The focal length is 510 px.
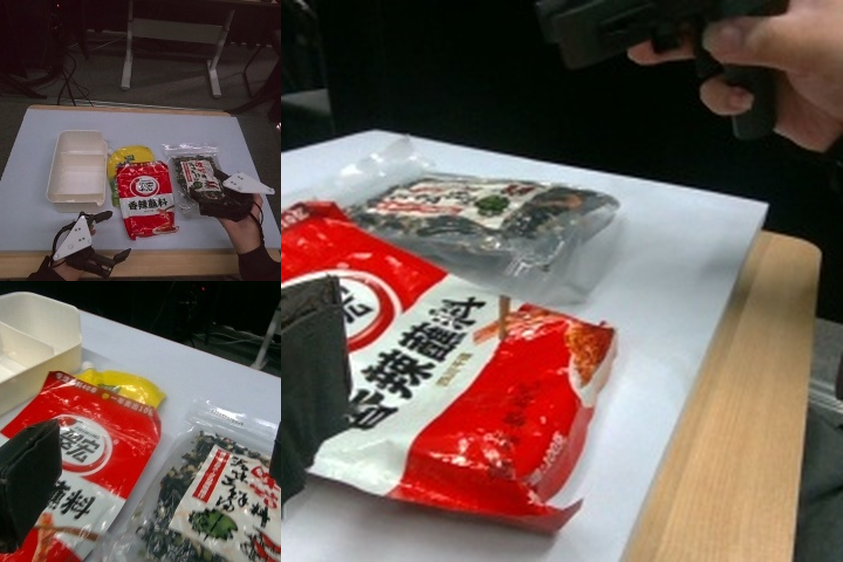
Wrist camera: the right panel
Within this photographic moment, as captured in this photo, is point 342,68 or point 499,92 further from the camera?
point 342,68

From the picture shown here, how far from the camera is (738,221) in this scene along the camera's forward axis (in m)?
0.46

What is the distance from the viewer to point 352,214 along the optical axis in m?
0.38

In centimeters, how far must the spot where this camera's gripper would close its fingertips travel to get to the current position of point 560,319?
14.9

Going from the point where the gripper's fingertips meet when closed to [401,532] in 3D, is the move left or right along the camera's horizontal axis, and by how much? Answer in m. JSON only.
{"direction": "left", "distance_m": 0.063}

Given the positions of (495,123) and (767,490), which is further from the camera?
(495,123)

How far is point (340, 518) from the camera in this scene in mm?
180

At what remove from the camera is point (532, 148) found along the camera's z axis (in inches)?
40.21

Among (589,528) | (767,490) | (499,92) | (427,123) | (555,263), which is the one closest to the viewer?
(589,528)

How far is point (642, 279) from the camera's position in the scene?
13.95 inches

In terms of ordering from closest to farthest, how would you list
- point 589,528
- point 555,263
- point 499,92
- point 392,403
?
1. point 589,528
2. point 392,403
3. point 555,263
4. point 499,92

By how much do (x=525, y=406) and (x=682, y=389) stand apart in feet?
0.30

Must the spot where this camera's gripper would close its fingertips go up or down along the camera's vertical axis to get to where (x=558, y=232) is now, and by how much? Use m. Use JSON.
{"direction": "up", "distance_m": 0.039}

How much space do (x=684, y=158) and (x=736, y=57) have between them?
644 mm

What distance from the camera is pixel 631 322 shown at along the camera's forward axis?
30.7 cm

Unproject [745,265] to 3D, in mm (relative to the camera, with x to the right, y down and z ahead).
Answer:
(153, -13, 428)

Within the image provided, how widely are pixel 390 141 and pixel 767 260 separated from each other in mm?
453

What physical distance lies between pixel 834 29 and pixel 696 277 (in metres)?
0.17

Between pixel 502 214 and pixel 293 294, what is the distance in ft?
0.91

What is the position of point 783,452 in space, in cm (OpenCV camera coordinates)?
(10.9, 8.5, 25.4)

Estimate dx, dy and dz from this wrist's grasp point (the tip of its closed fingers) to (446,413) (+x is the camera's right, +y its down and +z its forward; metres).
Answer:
(-0.052, 0.045, 0.088)

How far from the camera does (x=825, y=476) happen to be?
0.29 metres

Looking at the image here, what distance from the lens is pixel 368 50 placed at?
3.907 feet

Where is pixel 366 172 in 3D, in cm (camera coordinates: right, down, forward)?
(-19.6, -10.9, 50.1)

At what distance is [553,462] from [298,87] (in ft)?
7.43

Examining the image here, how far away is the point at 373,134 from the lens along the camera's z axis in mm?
642
